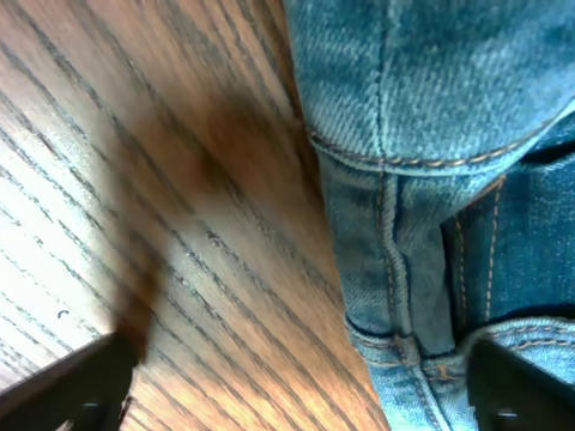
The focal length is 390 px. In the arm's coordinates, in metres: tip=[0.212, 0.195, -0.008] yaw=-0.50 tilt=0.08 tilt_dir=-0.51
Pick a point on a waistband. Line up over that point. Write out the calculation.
Waistband: at (422, 341)
Spot straight below the gripper: (298, 340)
Offset right in the image ~ 0.027 m
Offset up in the image ~ 0.008 m
Image right, in the arm's axes = (cos(yaw), sin(yaw)) = (cos(-0.50), sin(-0.50)) = (0.878, -0.479)
Image up, in the arm's axes = (-sin(yaw), cos(yaw)) = (0.479, 0.878)
Move = offset right * image right + offset up * image up = 0.027 * (0.878, -0.479) + 0.008 * (0.479, 0.878) = (0.028, -0.006) m
Goal = tip + move = (0.212, 0.195) + (0.028, -0.006) = (0.240, 0.189) m
Length of the move = sqrt(0.028**2 + (-0.006)**2) = 0.029 m
Lined up already (within 0.02 m)? 0.029 >= 0.02, so no
